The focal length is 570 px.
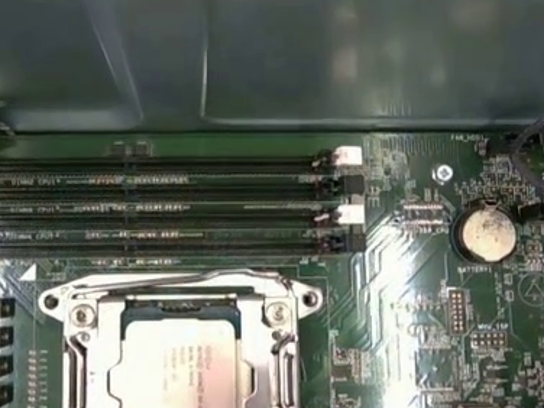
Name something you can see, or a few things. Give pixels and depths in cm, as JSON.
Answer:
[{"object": "cpu cover", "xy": [282, 371], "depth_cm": 20.1}, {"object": "round coin battery", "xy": [485, 232], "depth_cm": 21.9}]

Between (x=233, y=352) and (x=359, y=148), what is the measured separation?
0.084 meters

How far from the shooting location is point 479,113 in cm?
21.4

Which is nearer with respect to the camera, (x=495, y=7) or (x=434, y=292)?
(x=495, y=7)

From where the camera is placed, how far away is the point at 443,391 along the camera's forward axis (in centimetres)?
21.4

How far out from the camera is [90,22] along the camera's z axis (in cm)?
13.2

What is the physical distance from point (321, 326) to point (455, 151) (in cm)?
8.5

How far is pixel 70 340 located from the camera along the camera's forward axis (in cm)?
19.4

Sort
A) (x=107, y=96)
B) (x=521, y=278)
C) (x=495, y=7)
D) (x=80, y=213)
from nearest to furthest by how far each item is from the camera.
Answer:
1. (x=495, y=7)
2. (x=107, y=96)
3. (x=80, y=213)
4. (x=521, y=278)

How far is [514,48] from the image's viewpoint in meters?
0.158

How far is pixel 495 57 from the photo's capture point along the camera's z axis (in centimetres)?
16.3

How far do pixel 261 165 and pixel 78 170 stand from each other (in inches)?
2.67

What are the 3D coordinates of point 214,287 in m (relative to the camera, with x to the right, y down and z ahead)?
(-0.021, 0.030, 0.206)

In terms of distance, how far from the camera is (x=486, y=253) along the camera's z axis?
8.55 inches

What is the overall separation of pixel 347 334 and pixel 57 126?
133 millimetres

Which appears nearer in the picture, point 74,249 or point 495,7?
point 495,7

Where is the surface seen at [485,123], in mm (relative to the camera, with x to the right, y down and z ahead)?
(80, -30, 226)

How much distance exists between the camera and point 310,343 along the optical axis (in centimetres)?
21.0
